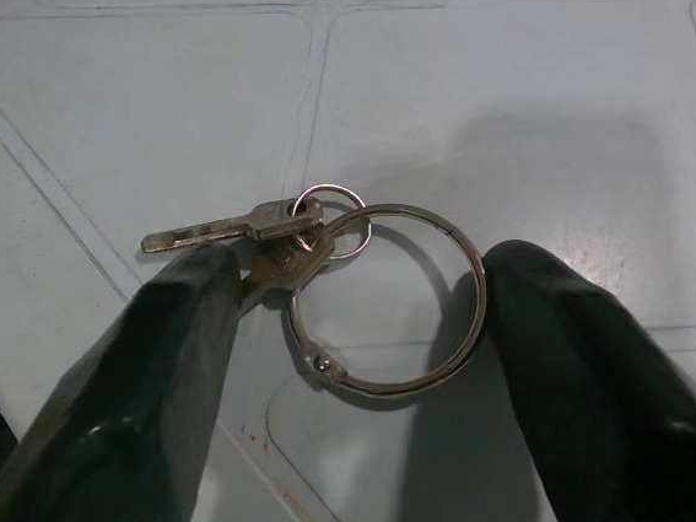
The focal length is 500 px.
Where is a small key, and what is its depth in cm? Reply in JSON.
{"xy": [271, 220], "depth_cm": 10.8}
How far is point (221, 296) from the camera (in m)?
0.087
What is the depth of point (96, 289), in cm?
11.4
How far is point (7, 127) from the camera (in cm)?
14.6
